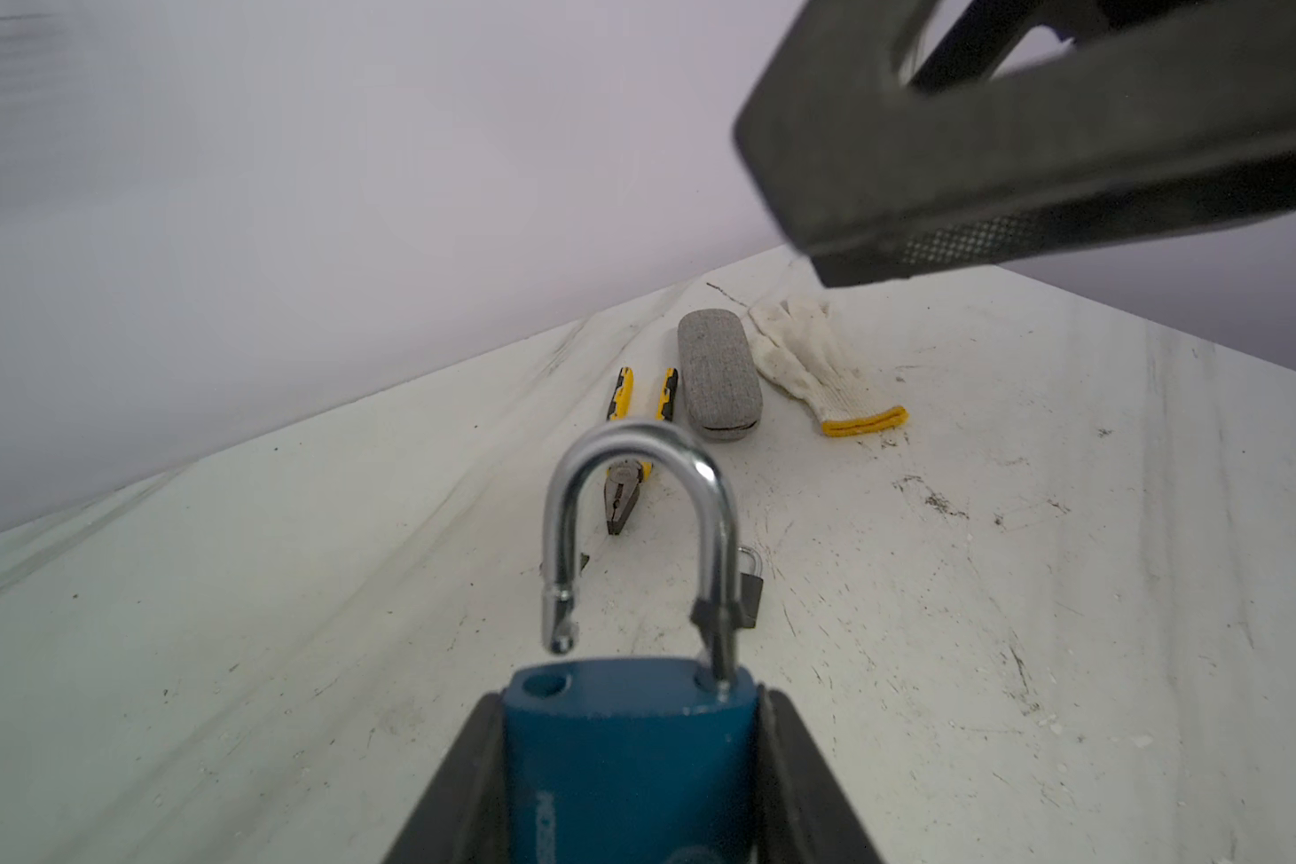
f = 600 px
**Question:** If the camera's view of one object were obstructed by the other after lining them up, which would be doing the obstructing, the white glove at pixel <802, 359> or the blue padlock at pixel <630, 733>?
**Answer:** The blue padlock.

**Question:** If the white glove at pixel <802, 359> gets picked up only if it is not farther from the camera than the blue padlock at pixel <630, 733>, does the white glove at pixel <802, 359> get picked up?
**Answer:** No.

